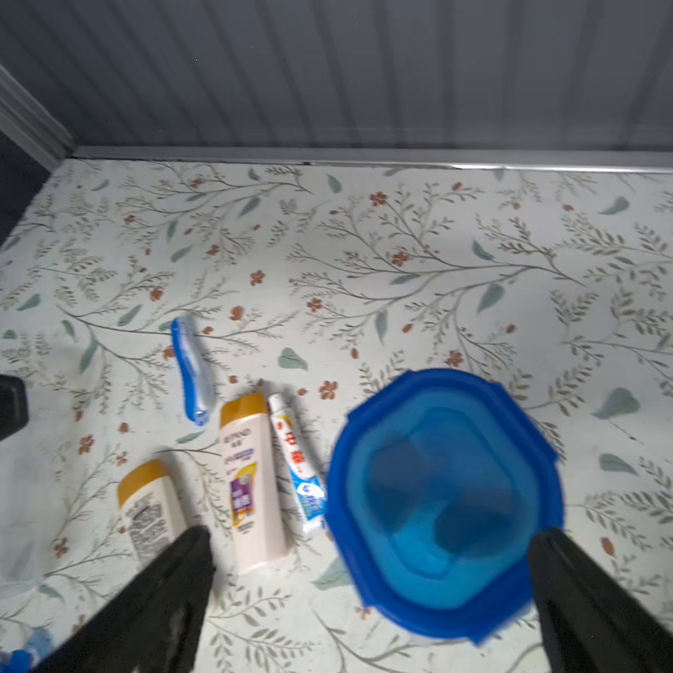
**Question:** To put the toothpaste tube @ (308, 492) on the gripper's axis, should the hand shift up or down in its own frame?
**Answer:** down

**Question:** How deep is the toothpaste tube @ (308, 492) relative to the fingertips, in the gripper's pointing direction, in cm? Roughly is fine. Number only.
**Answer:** 14

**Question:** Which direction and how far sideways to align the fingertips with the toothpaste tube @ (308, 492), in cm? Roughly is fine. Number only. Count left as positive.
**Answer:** 5

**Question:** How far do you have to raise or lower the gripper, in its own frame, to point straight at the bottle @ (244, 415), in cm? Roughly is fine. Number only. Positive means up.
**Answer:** -11

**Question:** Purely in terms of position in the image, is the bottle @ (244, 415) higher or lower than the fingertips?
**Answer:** higher

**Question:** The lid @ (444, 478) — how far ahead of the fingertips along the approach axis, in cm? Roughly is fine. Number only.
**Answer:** 4

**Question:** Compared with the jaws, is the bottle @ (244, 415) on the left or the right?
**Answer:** left

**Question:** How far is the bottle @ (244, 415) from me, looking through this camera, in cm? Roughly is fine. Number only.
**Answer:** 31

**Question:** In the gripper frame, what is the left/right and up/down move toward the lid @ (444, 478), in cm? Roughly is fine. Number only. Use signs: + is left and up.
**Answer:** -2, -2

